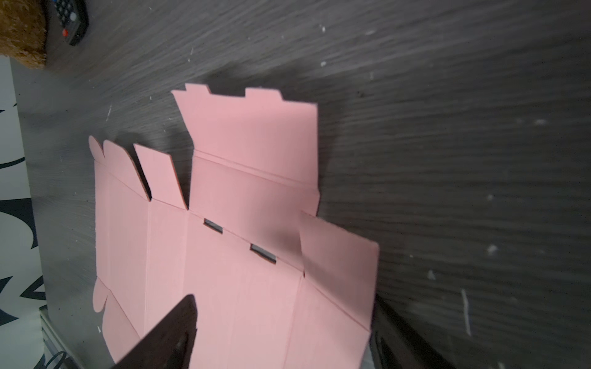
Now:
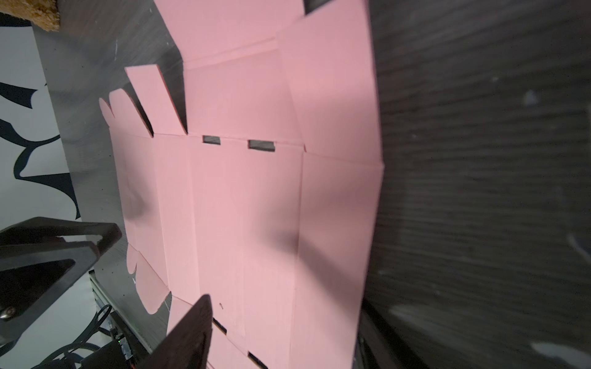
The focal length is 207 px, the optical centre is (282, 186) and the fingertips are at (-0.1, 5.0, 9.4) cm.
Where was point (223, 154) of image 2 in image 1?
[224, 245]
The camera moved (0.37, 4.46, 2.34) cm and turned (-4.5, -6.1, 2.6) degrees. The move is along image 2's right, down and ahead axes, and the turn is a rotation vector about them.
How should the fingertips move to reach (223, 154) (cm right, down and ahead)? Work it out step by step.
Same point in image 1: (224, 245)
Lens distortion: small, but non-square pixels can throw off triangulation
Depth by eye ≈ 12.2 cm
Right of the camera = (x − centre x) × depth ÷ focal length = (223 − 282) × 12.2 ÷ 207 = -3.5 cm
Down from the camera = (y − centre y) × depth ÷ focal length = (154 − 186) × 12.2 ÷ 207 = -1.9 cm
Offset = (right, down, depth) − fingertips = (-3.5, -1.9, 12.2) − (-0.1, 5.0, 9.4) = (-3.4, -6.9, 2.8) cm
Between the fingers? no
